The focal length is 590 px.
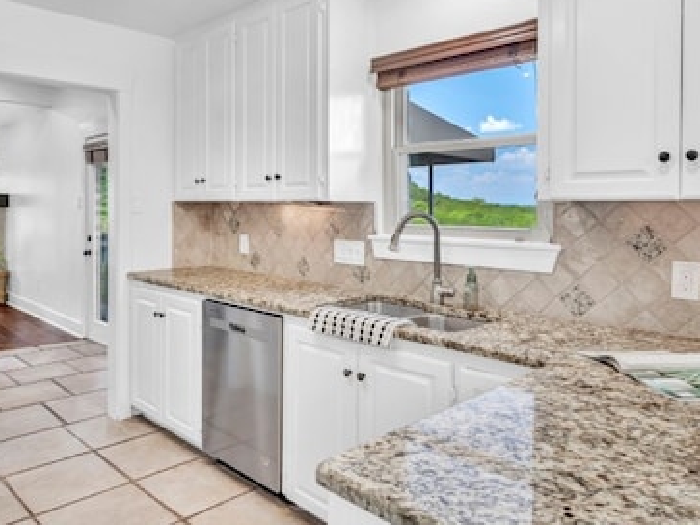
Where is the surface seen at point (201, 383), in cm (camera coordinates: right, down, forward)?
(-77, 61, 302)

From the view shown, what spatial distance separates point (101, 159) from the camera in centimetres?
527

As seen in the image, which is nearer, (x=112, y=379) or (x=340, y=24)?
(x=340, y=24)

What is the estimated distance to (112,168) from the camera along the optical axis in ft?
11.6

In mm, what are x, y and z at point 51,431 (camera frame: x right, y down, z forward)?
(-1712, 962, 3313)

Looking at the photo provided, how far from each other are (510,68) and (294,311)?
1.39 meters

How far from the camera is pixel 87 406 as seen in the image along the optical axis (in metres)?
3.74

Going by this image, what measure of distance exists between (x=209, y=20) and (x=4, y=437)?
8.64 ft

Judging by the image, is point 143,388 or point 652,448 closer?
point 652,448

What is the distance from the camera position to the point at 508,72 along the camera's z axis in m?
2.59

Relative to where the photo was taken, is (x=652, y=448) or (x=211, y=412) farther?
(x=211, y=412)

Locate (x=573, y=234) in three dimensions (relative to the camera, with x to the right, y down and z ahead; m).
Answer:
(0.85, -0.11, 2.36)

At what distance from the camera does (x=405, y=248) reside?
2.83m

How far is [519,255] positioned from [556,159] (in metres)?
0.55

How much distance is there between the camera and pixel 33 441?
3169 mm

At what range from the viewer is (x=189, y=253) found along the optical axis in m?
3.87

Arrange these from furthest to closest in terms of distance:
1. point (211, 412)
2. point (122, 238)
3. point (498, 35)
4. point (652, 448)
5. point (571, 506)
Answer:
point (122, 238)
point (211, 412)
point (498, 35)
point (652, 448)
point (571, 506)

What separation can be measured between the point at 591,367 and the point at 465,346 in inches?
15.9

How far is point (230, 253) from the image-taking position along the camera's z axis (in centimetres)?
383

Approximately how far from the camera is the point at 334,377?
2.40 m

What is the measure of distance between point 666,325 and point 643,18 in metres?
1.01

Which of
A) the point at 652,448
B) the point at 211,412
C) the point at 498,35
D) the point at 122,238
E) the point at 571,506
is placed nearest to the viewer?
the point at 571,506

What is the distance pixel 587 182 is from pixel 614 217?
354 mm
